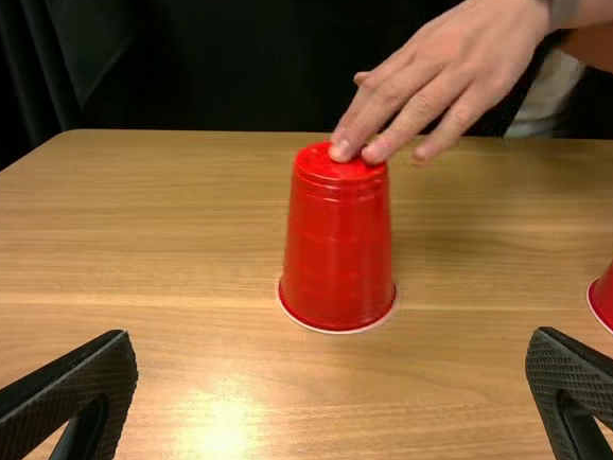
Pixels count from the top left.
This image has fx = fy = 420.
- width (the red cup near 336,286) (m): 0.073
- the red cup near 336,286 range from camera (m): 0.274
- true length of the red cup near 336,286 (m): 0.119
